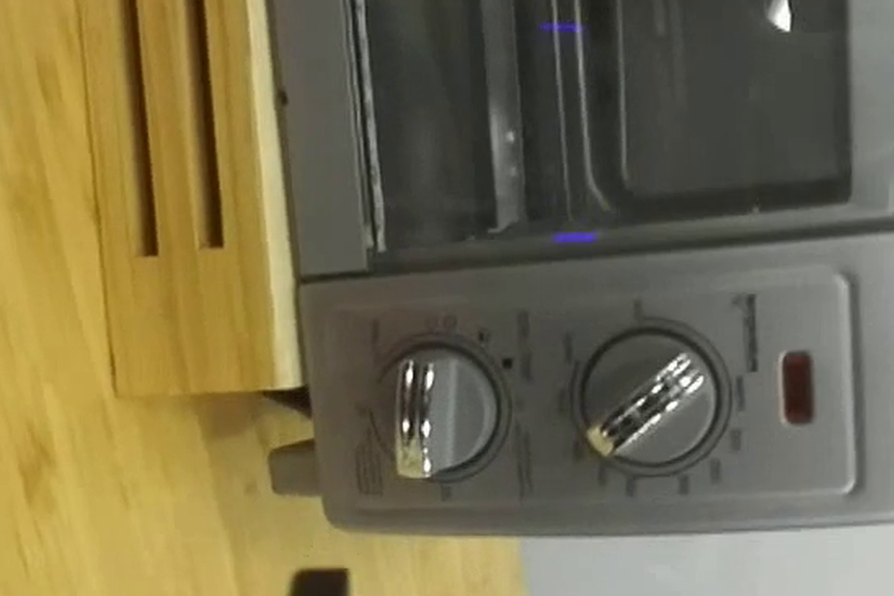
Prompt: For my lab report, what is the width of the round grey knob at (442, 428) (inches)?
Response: 1.2 in

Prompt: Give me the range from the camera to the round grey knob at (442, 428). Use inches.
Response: 13.4 in

